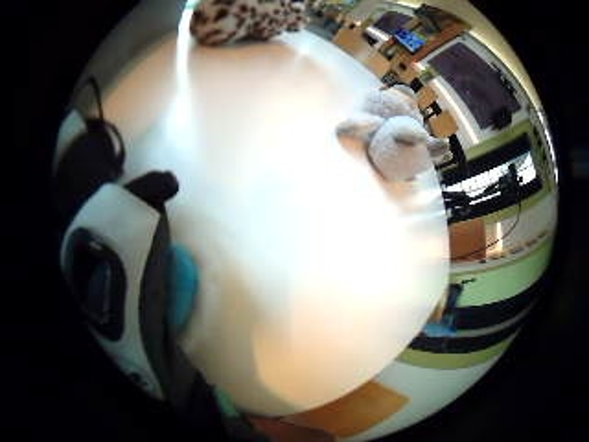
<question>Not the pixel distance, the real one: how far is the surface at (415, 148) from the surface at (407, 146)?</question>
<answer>0.8 centimeters.</answer>
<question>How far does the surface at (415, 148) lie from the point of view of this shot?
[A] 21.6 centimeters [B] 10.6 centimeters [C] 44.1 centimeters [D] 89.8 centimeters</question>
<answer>B</answer>
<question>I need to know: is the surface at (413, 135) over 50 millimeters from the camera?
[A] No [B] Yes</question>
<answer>B</answer>
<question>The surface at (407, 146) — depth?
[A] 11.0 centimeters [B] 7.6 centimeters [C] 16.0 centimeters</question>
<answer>A</answer>
